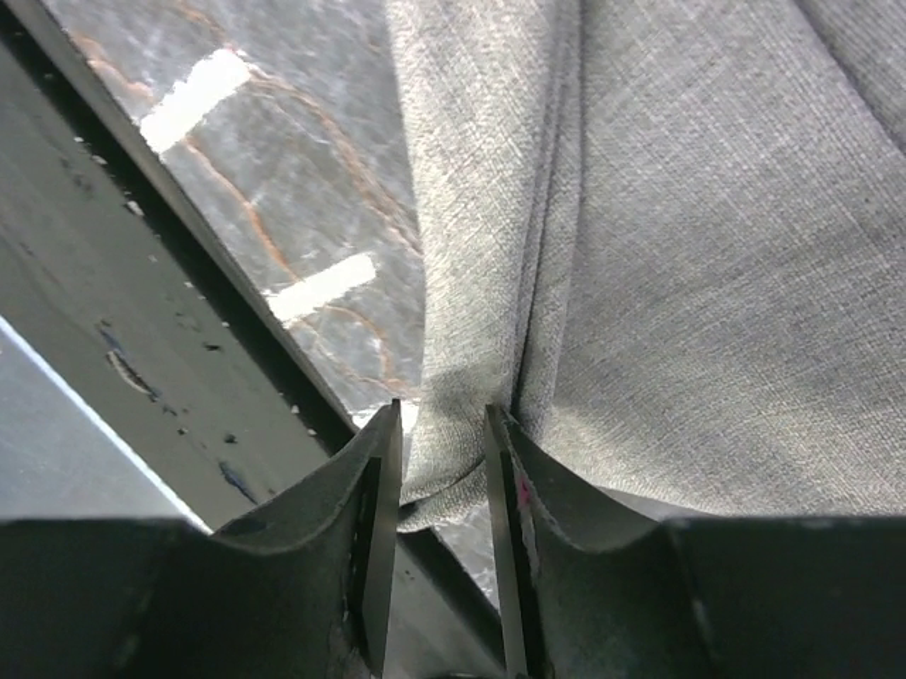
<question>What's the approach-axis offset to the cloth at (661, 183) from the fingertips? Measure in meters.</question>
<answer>~0.026 metres</answer>
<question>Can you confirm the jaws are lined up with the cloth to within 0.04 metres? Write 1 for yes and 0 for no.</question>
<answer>0</answer>
